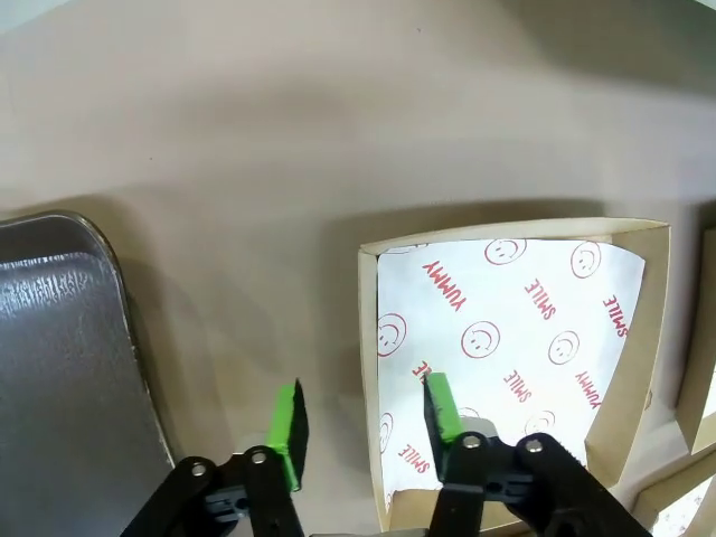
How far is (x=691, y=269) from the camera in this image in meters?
0.169

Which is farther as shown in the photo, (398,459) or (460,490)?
(398,459)

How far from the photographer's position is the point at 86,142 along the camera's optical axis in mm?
141

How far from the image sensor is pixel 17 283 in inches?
5.90

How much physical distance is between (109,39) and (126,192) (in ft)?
0.233

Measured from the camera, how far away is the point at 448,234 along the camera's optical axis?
0.142 metres

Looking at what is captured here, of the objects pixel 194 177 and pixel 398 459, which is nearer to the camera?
pixel 194 177

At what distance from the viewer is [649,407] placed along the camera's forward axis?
0.189 m

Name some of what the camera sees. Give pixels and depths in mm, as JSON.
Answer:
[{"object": "brown tray", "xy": [55, 368], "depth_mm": 160}]

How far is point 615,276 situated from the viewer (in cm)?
16.3

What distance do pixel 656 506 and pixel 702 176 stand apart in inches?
8.46

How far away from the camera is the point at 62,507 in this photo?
7.18 inches

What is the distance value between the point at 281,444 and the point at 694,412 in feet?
0.770

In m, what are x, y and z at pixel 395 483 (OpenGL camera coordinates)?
(0.019, -0.103, -0.180)

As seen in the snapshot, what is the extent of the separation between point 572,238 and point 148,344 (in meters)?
0.192

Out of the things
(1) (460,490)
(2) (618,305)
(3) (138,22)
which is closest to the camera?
(1) (460,490)

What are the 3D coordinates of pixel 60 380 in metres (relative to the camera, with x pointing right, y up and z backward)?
(-0.150, -0.054, -0.162)

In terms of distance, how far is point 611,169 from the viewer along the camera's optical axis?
6.12 inches
